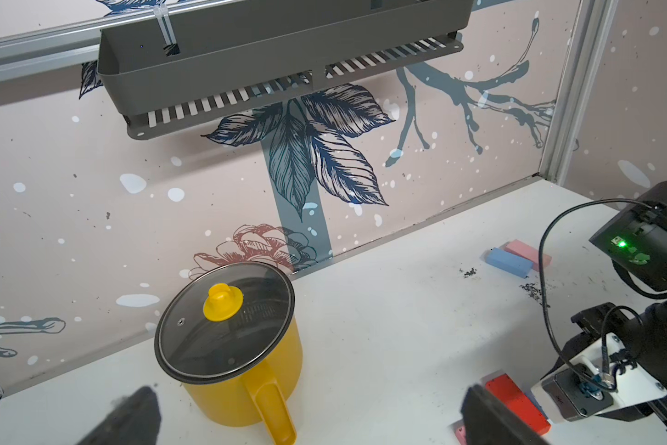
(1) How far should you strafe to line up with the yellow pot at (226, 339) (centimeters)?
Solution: For the yellow pot at (226, 339): 9 centimeters to the left.
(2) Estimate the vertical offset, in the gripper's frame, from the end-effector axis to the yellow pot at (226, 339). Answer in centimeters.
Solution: For the arm to point straight at the yellow pot at (226, 339), its up/down shift in the gripper frame is 18 centimeters down.
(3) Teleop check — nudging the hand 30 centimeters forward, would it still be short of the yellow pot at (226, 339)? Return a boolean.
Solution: False
